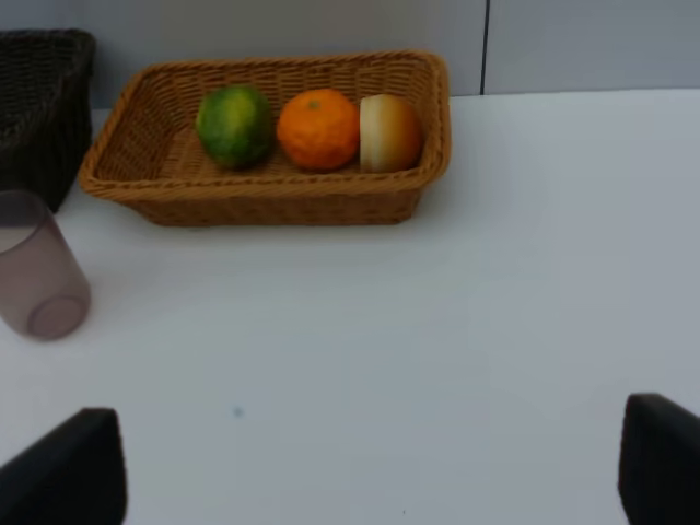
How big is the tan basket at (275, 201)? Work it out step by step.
Real size ≈ 26.1 cm
Opposite edges: (94, 144), (451, 136)
Size in pixels = √((451 − 94)² + (144 − 136)²) = 357 px
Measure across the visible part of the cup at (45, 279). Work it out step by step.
Real size ≈ 9.1 cm
Opposite edges: (45, 206), (45, 340)
Size in pixels = 340 − 206 = 134 px
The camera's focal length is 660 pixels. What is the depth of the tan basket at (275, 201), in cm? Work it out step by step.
Distance = focal length × real size / size in pixels = 660 × 26.1 / 357 = 48.3 cm
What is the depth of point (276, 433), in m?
0.381
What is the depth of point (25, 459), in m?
0.096
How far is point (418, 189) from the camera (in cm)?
45.2
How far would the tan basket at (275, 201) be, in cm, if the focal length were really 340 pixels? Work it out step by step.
Distance = focal length × real size / size in pixels = 340 × 26.1 / 357 = 24.9 cm
